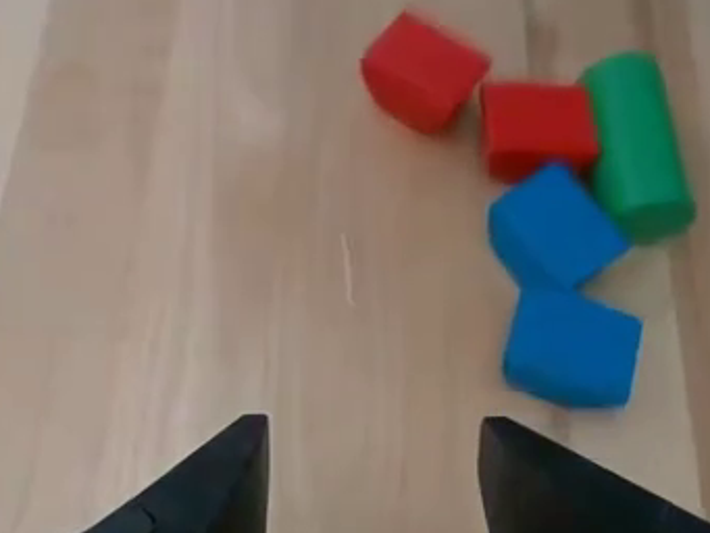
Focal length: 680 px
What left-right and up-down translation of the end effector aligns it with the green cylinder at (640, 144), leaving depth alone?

9.9 cm to the right and 4.0 cm up

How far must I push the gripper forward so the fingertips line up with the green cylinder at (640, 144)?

about 13.6 cm

